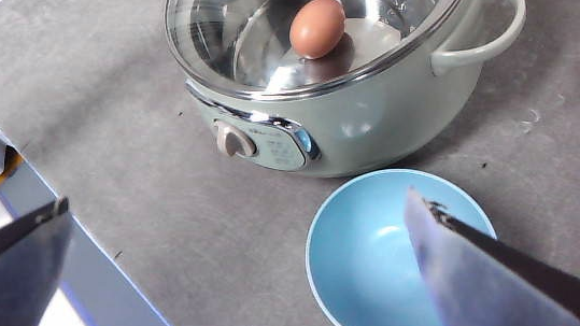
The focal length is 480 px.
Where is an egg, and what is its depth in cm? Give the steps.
Position in the image: (316, 26)
Edge pixels: (294, 51), (340, 5)
Apparent size = sqrt((340 - 294)^2 + (51 - 5)^2) = 65 px
Physical size ≈ 5.3 cm
Distance = focal length * physical size / apparent size = 480 * 5.3 / 65 = 39.1 cm
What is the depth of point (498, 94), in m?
0.41
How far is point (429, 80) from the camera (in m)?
0.33
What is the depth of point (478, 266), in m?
0.10
